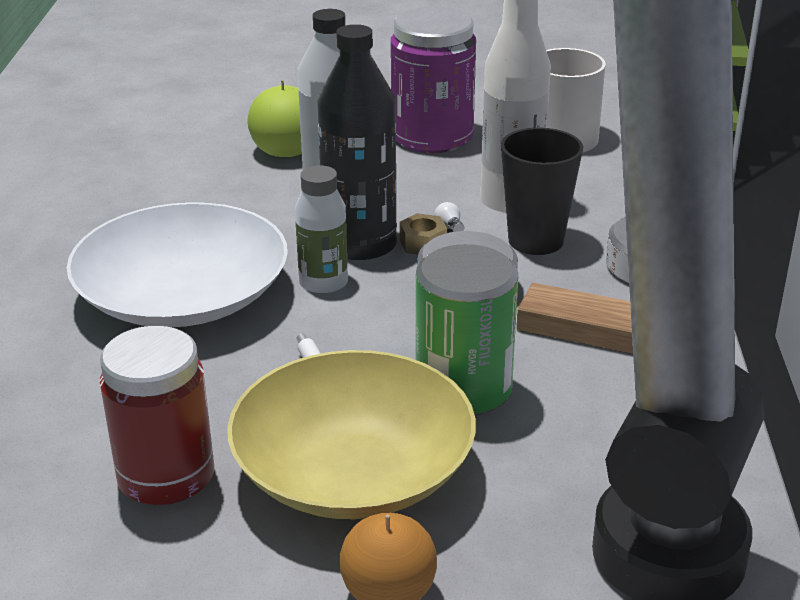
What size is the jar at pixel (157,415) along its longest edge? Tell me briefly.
Around 0.120 metres, longest side.
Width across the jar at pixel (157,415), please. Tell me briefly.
Best guess: 0.065 metres.
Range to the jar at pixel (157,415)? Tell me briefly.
0.802 metres from the camera.
